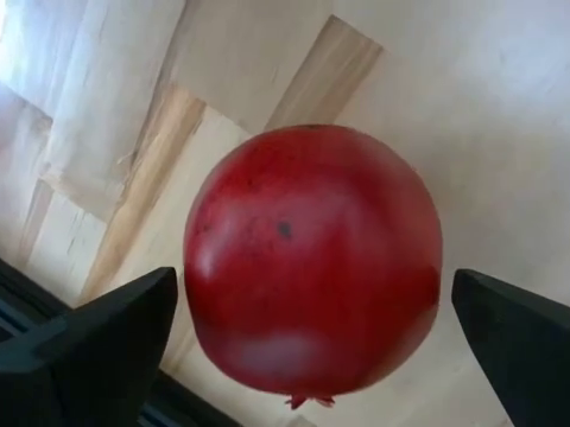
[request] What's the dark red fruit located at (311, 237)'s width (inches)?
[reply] The dark red fruit located at (311, 237): about 2.5 inches.
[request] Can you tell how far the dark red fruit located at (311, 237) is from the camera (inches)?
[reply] The camera is 3.4 inches from the dark red fruit located at (311, 237).
